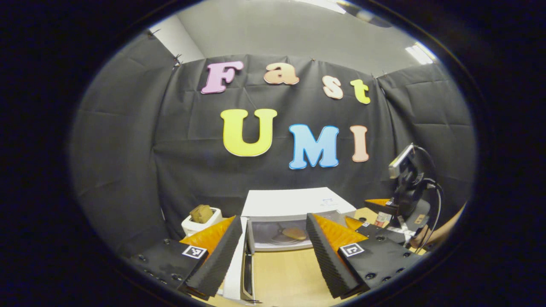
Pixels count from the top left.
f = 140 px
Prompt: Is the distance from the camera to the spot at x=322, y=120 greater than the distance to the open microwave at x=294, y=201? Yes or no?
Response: Yes.

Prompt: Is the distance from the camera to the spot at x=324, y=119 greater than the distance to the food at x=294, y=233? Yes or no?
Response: Yes.

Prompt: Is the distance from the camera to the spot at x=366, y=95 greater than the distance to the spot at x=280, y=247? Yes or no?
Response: Yes.

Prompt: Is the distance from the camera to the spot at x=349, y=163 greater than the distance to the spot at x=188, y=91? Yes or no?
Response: Yes.

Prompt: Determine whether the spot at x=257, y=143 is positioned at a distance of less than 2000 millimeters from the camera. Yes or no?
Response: Yes.

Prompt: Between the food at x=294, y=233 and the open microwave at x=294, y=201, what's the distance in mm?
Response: About 201 millimeters.

